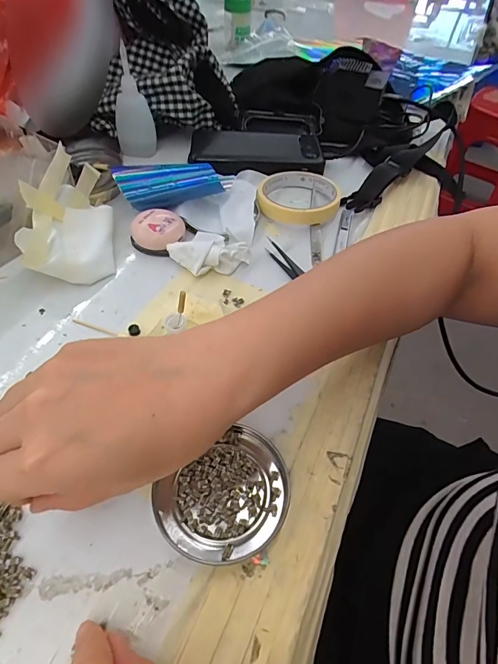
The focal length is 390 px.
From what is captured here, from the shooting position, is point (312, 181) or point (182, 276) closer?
point (182, 276)

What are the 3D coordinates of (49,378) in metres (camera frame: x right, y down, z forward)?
(-0.085, 0.020, 0.170)

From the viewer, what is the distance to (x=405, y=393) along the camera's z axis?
1182 millimetres

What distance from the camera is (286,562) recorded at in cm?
21.9

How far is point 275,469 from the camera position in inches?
9.73

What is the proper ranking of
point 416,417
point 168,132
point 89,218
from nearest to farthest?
1. point 89,218
2. point 168,132
3. point 416,417

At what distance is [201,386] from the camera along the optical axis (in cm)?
17.9

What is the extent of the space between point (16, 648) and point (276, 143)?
19.52 inches

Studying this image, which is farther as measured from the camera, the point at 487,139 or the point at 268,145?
the point at 487,139

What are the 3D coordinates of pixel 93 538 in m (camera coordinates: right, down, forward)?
(-0.087, 0.116, 0.222)

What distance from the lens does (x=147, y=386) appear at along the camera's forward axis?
17.3cm

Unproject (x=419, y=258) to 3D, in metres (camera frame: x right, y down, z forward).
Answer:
(0.114, -0.049, 0.260)

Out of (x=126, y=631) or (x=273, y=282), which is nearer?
(x=126, y=631)

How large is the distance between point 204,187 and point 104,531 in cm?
30.3

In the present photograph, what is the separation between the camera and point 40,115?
19.34 inches

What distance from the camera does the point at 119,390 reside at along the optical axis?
17.0 centimetres

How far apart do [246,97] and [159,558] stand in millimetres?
684

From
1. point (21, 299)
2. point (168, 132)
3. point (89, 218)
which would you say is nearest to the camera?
point (21, 299)

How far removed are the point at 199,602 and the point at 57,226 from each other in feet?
0.995

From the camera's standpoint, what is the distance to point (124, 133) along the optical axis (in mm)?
467

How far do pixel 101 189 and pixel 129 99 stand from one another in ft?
0.387

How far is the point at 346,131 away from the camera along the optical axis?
0.550 metres

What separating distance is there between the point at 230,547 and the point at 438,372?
1.111 meters
